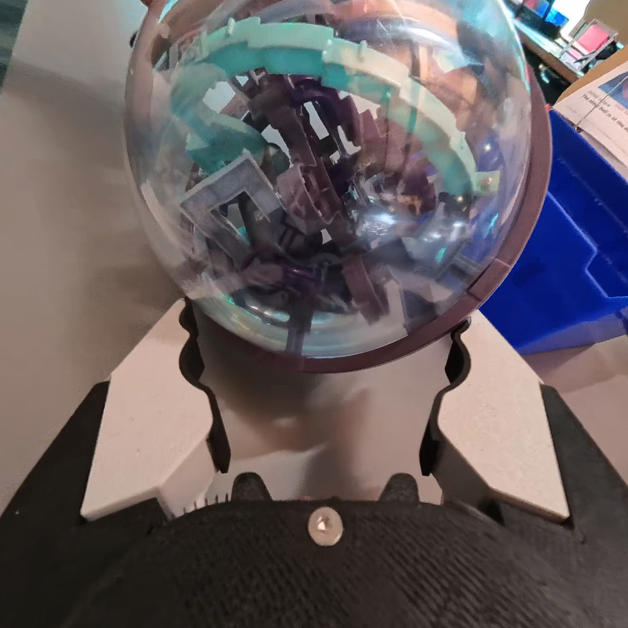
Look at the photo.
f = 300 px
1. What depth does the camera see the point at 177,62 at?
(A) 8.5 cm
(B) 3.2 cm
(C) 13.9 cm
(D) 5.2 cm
(A) 8.5 cm
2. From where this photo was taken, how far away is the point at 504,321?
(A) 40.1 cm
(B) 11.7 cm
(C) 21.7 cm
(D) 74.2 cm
(C) 21.7 cm
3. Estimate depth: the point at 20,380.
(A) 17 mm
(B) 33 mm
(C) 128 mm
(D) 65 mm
(C) 128 mm
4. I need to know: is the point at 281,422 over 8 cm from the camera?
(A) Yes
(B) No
(A) Yes
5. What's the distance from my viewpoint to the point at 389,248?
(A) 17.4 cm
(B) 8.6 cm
(B) 8.6 cm
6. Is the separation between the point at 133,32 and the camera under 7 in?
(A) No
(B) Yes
(A) No
